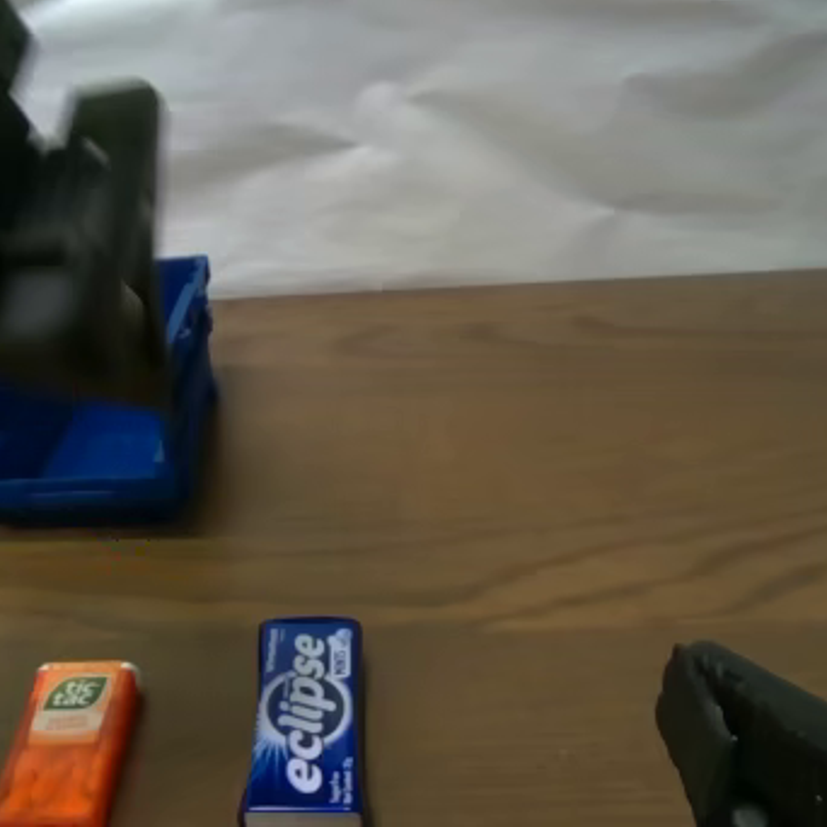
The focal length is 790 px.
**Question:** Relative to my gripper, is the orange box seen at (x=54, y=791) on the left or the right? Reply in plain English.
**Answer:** With respect to the fingers, the orange box seen at (x=54, y=791) is located on the left.

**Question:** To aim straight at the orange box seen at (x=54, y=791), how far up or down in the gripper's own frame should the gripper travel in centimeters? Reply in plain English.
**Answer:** For the arm to point straight at the orange box seen at (x=54, y=791), its up/down shift in the gripper's own frame is 15.6 centimeters down.

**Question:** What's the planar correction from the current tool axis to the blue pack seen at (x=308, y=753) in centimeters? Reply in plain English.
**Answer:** In its own frame, the gripper should go toward the blue pack seen at (x=308, y=753) by 0.1 centimeters right and 13.7 centimeters down.

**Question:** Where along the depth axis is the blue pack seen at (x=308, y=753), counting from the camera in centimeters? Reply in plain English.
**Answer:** The camera's distance to the blue pack seen at (x=308, y=753) comes out to 24.3 centimeters.

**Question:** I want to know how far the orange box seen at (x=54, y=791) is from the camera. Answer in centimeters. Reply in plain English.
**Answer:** The z-distance from the camera to the orange box seen at (x=54, y=791) is 25.2 centimeters.

